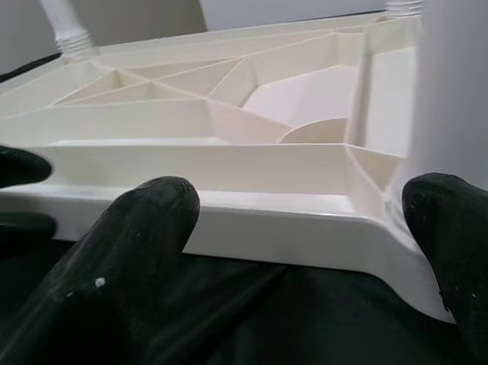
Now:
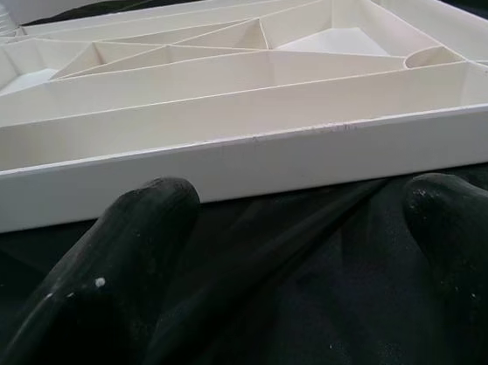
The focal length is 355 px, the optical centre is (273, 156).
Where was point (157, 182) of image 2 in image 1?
on the gripper
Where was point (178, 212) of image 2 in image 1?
on the gripper
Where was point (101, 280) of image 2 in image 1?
on the gripper
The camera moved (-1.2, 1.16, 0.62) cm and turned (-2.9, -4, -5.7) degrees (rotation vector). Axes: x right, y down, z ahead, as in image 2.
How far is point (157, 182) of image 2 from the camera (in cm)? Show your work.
In image 1: it moves with the camera, so can't triangulate
Estimated depth ≈ 8.8 cm
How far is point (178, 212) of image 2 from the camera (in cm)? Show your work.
In image 1: it moves with the camera, so can't triangulate
Estimated depth ≈ 8.4 cm
